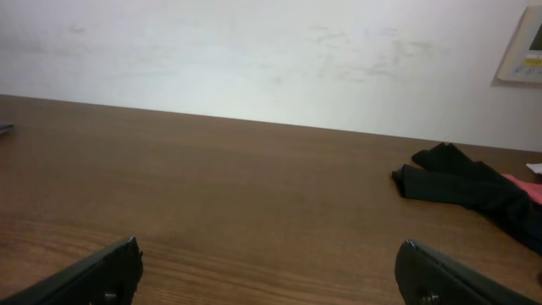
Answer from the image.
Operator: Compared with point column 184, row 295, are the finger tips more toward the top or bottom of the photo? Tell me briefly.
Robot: The finger tips are closer to the top edge than point column 184, row 295.
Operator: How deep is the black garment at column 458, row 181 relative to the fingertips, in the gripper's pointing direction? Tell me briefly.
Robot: 11.2in.
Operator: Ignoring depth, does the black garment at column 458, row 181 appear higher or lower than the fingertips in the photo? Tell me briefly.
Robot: The black garment at column 458, row 181 is higher in the photo.
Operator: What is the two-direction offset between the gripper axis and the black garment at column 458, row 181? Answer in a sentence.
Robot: You'd move 11.2in right and 5.5in down.
